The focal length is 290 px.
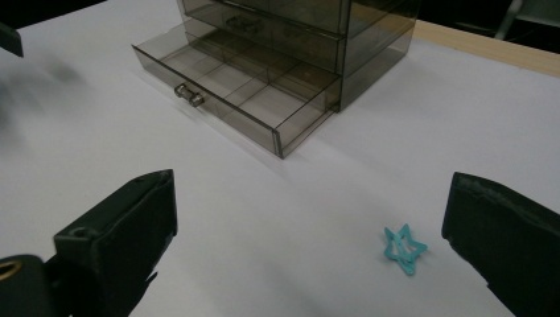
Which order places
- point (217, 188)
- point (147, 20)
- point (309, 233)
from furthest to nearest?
1. point (147, 20)
2. point (217, 188)
3. point (309, 233)

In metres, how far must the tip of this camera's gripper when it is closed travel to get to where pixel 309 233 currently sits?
0.086

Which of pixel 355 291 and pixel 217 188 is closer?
pixel 355 291

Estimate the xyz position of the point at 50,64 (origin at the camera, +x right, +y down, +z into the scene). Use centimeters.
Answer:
(-30.0, -12.4, 37.3)

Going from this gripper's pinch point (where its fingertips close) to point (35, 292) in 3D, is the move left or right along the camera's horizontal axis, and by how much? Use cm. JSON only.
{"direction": "left", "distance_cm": 4.8}

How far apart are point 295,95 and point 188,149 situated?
0.114m

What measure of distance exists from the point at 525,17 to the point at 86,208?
1.607m

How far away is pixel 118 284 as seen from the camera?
6.0 cm

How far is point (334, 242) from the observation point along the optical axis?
0.596ft

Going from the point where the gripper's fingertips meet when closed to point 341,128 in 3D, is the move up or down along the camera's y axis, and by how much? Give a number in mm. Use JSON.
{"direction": "up", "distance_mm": 32}

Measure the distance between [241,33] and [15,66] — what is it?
32.1cm

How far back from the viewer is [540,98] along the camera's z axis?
0.255 m

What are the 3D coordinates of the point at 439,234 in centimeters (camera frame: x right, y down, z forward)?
(10.1, 4.8, 18.0)

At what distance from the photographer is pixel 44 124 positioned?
0.945ft

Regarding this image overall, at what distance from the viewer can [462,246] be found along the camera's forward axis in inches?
3.23

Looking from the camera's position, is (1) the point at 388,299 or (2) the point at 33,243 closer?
(1) the point at 388,299

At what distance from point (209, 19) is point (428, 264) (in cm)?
30.6

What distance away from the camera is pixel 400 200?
0.651 ft

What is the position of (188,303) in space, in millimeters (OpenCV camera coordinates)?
(-53, 83, 165)

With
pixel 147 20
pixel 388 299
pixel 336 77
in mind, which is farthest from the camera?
pixel 147 20

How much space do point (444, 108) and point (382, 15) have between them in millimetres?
99

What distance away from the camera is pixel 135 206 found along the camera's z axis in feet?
0.216

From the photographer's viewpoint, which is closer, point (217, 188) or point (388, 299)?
point (388, 299)

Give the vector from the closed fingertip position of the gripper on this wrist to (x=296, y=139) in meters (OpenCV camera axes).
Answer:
(0.005, -0.022, 0.123)

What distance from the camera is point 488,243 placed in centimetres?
7.4

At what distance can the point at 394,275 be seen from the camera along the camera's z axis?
0.543 feet
